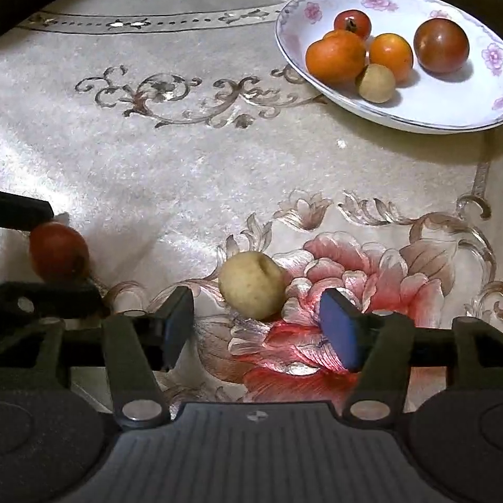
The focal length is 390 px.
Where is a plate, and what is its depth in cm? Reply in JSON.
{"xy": [467, 106], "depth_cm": 23.0}
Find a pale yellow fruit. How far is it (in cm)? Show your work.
Position in the image: (252, 285)
Endpoints: (233, 309), (273, 260)
Size in the image = sqrt((273 - 233)**2 + (309 - 260)**2) = 63 px
Physical size ~ 2.4 cm
Distance from the camera = focal length * physical size / size in the image = 390 * 2.4 / 63 = 14.9 cm
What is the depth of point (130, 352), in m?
0.07
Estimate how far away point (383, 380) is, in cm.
6.5
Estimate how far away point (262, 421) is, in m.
0.06
